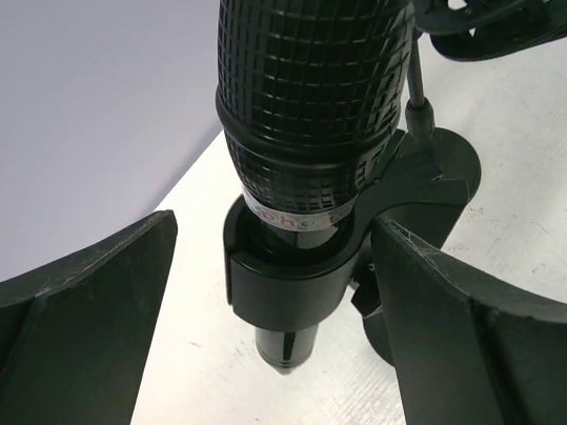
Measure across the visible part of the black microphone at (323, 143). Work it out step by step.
Actual size ≈ 4.3 cm
Opposite edges: (227, 140), (384, 146)
Apparent size = √((384 − 227)² + (146 − 140)²) = 157 px
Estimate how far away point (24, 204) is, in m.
0.469
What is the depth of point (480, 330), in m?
0.066
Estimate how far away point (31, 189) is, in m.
0.465
